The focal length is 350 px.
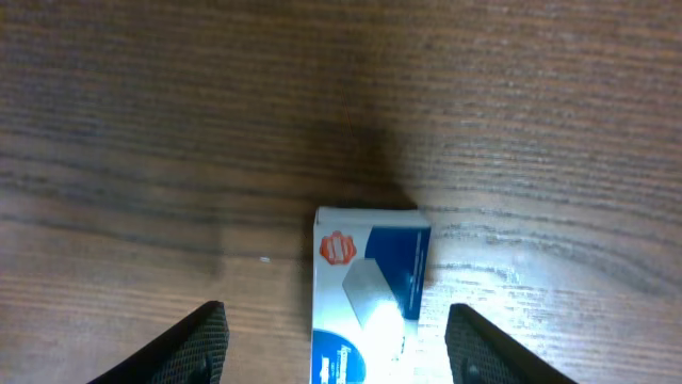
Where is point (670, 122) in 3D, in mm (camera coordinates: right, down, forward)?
(90, -19, 93)

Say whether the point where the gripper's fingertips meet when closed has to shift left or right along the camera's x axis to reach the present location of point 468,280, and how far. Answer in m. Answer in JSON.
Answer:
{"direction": "right", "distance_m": 0.041}

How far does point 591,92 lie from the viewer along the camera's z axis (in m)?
0.092

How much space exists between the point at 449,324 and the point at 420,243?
26 millimetres

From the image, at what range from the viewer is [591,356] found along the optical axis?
4.42 inches

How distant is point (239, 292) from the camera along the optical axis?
4.36 inches

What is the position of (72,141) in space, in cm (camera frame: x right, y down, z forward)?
(-7.7, -1.5, 10.0)

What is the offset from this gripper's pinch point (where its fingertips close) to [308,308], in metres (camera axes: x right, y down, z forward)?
(-0.009, 0.003, 0.017)

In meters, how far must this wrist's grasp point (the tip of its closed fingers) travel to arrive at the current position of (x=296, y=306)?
0.021

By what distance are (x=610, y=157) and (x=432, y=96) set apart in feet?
0.175

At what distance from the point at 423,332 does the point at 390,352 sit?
21mm

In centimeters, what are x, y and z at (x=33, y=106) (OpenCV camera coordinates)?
(-8.7, -2.4, 9.8)

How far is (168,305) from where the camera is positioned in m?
0.113

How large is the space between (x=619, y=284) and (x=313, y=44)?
0.116 m

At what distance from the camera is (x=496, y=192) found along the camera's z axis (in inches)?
3.92

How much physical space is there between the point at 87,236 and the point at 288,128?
2.86 inches

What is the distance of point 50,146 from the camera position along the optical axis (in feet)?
0.330

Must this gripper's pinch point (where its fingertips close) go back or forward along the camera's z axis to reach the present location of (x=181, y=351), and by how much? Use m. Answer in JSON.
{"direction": "back", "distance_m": 0.026}

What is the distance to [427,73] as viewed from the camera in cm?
9.2

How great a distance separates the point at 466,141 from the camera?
96mm

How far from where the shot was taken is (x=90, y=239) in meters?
0.108

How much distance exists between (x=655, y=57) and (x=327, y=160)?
3.54 inches
